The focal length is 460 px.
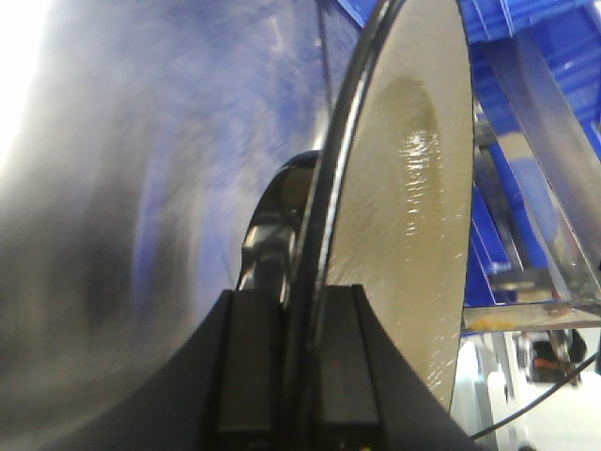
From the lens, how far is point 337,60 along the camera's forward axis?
51.3cm

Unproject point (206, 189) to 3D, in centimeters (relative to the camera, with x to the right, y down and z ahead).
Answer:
(-5.3, -1.1, 29.6)

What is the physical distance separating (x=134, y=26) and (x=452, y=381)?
261 millimetres

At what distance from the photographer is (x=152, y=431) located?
0.064 meters

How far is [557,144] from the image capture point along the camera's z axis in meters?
0.644

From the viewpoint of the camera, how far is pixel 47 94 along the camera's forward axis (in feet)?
0.710

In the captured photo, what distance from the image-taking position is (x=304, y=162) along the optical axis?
0.536 feet

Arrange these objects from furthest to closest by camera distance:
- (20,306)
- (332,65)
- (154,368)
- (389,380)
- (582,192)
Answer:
(582,192)
(332,65)
(154,368)
(20,306)
(389,380)

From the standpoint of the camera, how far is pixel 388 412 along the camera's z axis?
0.072 m

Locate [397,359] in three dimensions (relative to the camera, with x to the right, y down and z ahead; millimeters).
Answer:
(20, 28, 85)

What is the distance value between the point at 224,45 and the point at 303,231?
0.920ft

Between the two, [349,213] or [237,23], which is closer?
[349,213]

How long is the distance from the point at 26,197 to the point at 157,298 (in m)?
0.084

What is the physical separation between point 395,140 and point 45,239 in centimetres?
15.9

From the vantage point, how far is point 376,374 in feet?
0.265

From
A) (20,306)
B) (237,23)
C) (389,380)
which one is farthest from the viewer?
(237,23)

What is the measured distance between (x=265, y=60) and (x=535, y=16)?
1.591 feet

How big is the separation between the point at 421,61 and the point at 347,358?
116mm

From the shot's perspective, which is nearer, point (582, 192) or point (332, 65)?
point (332, 65)

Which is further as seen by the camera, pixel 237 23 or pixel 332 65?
pixel 332 65

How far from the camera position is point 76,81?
230 millimetres

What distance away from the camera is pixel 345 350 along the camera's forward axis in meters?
0.087

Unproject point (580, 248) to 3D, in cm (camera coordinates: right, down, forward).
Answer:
(38.2, 5.6, 61.3)
